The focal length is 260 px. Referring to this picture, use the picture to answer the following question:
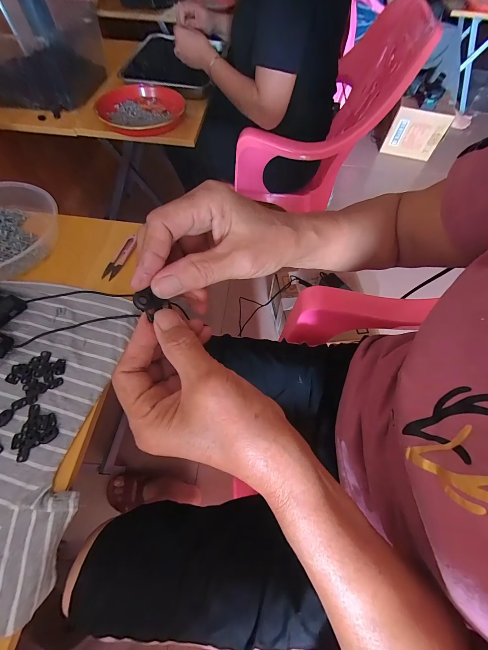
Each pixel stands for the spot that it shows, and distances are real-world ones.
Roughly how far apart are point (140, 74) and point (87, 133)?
0.265 m

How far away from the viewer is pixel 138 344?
165 millimetres

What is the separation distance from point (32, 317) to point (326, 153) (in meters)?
0.741

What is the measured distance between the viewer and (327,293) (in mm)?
434

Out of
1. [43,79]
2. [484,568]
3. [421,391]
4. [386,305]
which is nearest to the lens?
[484,568]

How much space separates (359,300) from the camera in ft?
1.450

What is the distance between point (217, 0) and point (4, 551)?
198.5 cm

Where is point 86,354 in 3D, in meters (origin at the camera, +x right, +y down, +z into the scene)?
(-0.226, 0.042, 0.376)

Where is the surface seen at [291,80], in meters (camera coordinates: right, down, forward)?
(0.101, -0.524, 0.562)

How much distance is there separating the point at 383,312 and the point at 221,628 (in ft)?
1.500

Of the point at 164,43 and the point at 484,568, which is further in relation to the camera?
the point at 164,43

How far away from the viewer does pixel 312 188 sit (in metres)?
0.854

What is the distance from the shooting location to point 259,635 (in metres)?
0.268

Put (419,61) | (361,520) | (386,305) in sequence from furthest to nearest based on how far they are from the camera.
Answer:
(419,61), (386,305), (361,520)

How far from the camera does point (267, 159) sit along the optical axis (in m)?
0.715

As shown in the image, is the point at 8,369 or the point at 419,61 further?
the point at 419,61

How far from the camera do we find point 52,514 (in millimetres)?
286

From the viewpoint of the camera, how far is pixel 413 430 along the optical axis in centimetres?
20.4

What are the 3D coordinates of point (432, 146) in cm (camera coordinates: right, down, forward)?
(109.3, -103.7, 152.3)

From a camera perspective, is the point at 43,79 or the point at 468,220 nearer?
the point at 468,220

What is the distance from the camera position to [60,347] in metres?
0.378

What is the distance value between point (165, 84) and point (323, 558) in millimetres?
992

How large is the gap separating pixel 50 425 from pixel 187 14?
971 millimetres
